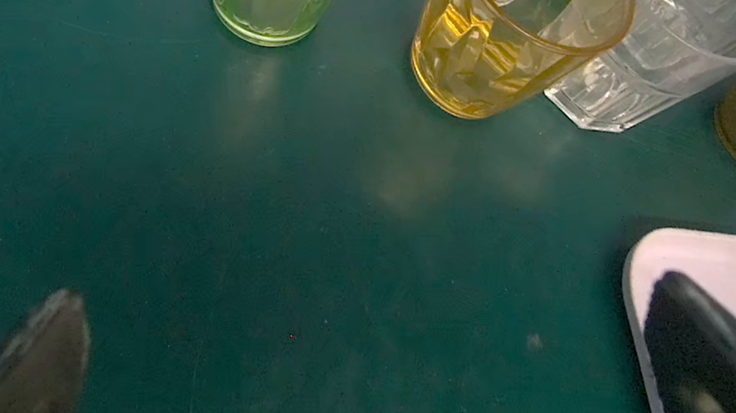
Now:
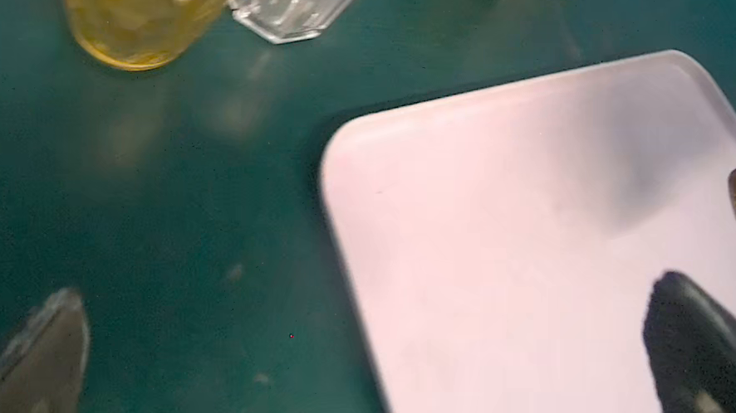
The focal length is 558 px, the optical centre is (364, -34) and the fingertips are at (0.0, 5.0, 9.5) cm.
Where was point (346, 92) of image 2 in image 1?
[650, 198]
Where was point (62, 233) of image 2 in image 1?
[395, 243]
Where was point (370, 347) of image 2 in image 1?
out of view
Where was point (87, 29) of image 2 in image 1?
[434, 69]
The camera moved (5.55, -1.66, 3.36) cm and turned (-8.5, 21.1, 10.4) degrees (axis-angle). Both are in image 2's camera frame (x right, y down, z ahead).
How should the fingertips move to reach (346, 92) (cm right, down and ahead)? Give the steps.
Same point in image 1: (650, 198)
Lens distortion: small
With the camera's turn undone = (650, 198) rotated by (8.5, -21.1, -10.4) degrees = (441, 56)
Shift in x = 441 - 346 = 95 px
Pixels from centre = 441 - 364 = 77 px
Depth = (focal length * move right - pixels from centre * move ahead) / shift = (558 * 5.55 - 77 * 3.36) / 95 = (3096.9 - 258.72) / 95 = 2838.18 / 95 = 29.9 cm
Right of the camera: about -0.9 cm
Down from the camera: about 6.3 cm
Offset = (right, down, depth) - fingertips = (-0.9, 6.3, 29.9) - (0.0, 5.0, 9.5) = (-0.9, 1.3, 20.4) cm
Is that point where the fingertips would close? no
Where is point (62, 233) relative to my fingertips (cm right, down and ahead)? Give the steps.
Same point in image 1: (395, 243)
Lens distortion: small
With the camera's turn undone = (395, 243) rotated by (8.5, -21.1, -10.4) degrees = (231, 162)
Shift in x = 231 - 62 = 169 px
Pixels from centre = 231 - 364 = -133 px
Depth = (focal length * move right - pixels from centre * move ahead) / shift = (558 * 5.55 - (-133) * 3.36) / 169 = (3096.9 - (-446.88)) / 169 = 3543.78 / 169 = 21.0 cm
Right of the camera: about -11.4 cm
Down from the camera: about 9.4 cm
Offset = (right, down, depth) - fingertips = (-11.4, 9.4, 21.0) - (0.0, 5.0, 9.5) = (-11.4, 4.4, 11.5) cm
Is that point where the fingertips would close? no
